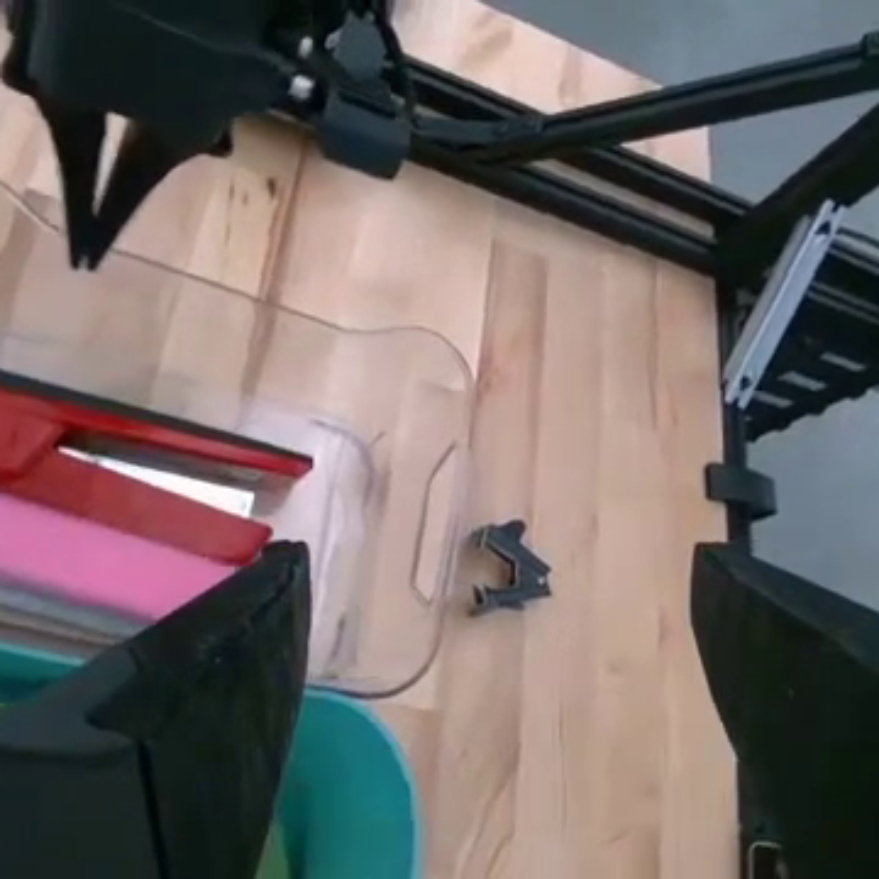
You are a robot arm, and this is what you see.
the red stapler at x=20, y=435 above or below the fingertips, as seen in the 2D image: above
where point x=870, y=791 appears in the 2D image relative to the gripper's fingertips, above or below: below
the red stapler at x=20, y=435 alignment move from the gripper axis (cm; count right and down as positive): [-18.7, 5.4]
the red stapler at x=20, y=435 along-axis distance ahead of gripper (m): 0.218
